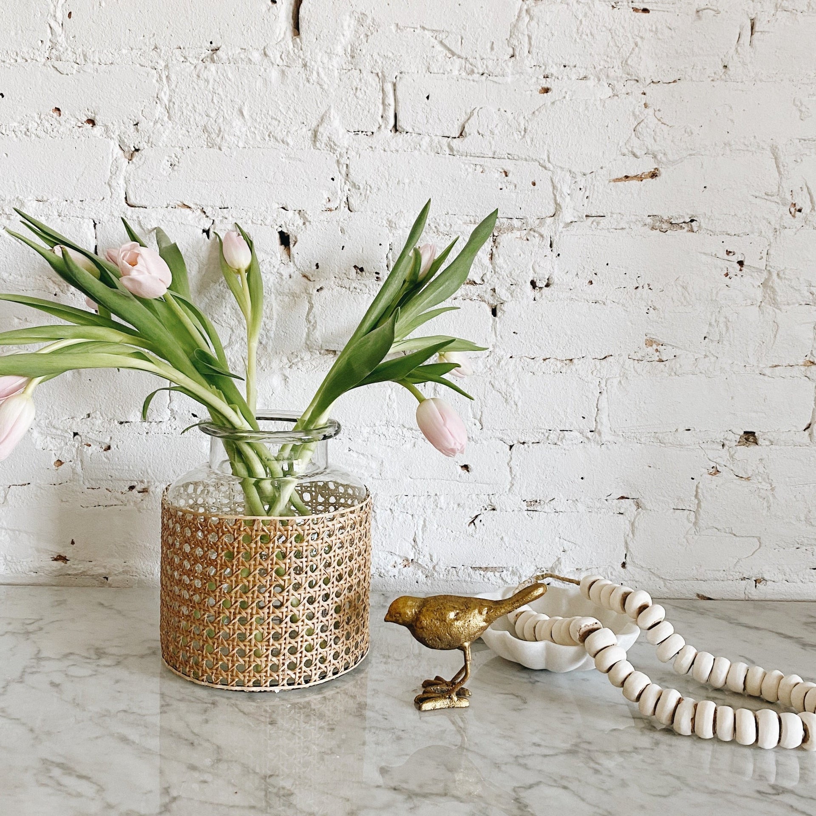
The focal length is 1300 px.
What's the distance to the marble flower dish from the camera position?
Around 42 in.
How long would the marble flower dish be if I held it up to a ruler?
Around 5 in.
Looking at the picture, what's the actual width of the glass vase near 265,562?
Around 7 in.
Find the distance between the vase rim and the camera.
Around 41 in.
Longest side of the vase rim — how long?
Around 5 in.
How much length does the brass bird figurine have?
Around 5 in.
